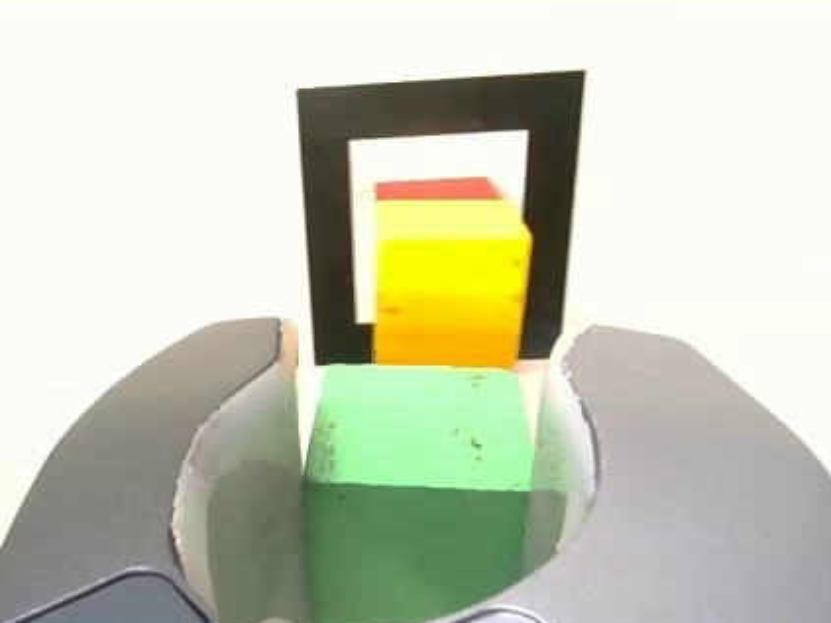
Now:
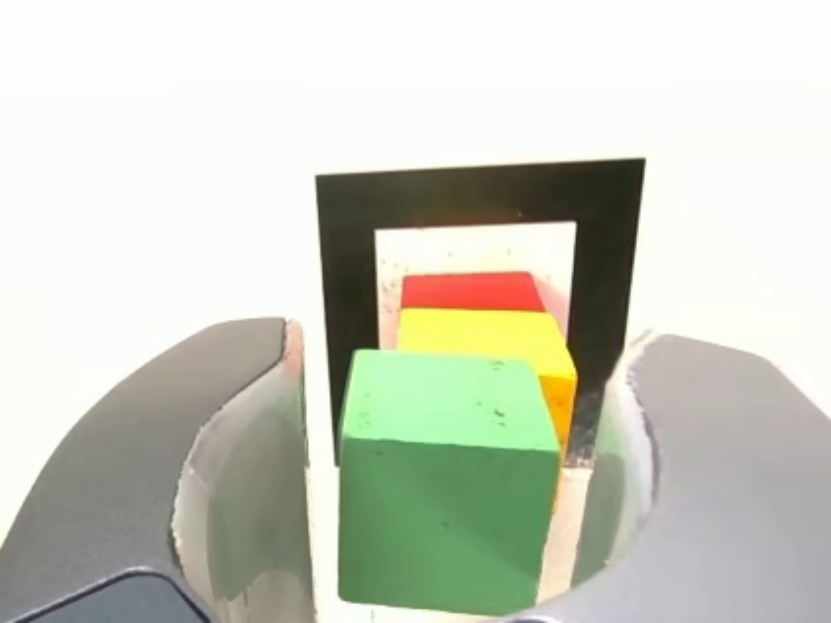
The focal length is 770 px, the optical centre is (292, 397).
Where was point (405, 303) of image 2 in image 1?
[377, 208]
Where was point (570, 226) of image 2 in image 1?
[522, 134]
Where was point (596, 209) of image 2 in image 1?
[544, 119]
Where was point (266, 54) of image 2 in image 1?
out of view
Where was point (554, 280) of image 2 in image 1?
[509, 183]
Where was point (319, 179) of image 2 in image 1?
[299, 93]
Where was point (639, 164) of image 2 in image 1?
[580, 76]
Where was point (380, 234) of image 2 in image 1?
[354, 145]
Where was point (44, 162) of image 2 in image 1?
[43, 79]
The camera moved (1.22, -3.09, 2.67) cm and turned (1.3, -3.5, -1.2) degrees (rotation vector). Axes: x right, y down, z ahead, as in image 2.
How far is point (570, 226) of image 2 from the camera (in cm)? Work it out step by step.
In image 1: (522, 134)
Lens distortion: small
Without the rotation = (522, 134) rotated by (-1.3, 3.5, 1.2) degrees = (578, 154)
Parallax in y = 154 - 226 = -72 px
Pixels from centre = 154 - 397 = -243 px
Depth = (focal length × move down - pixels from centre × move ahead) / parallax = (770 × (-3.09) - (-243) × 2.67) / (-72) = (-2379.3 - (-648.81)) / (-72) = -1730.49 / (-72) = 24.0 cm
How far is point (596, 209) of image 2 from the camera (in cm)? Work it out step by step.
In image 1: (544, 119)
Lens distortion: small
Without the rotation = (544, 119) rotated by (-1.3, 3.5, 1.2) degrees = (601, 139)
Parallax in y = 139 - 209 = -70 px
Pixels from centre = 139 - 397 = -258 px
Depth = (focal length × move down - pixels from centre × move ahead) / parallax = (770 × (-3.09) - (-258) × 2.67) / (-70) = (-2379.3 - (-688.86)) / (-70) = -1690.44 / (-70) = 24.1 cm
